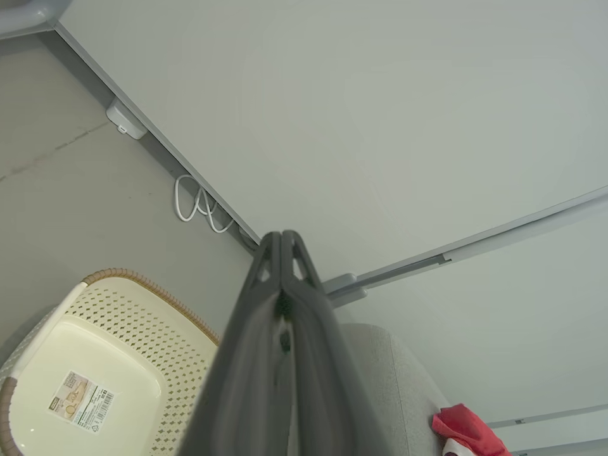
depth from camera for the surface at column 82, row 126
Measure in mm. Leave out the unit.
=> 610
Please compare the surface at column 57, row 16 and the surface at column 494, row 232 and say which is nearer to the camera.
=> surface at column 57, row 16
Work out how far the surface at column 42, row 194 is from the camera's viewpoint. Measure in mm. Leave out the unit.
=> 492
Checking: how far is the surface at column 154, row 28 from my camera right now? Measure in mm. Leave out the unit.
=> 560
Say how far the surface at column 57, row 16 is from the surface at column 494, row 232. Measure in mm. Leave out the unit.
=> 1100
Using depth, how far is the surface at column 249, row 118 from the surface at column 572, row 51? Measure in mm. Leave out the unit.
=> 624
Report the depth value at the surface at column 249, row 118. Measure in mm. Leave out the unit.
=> 663
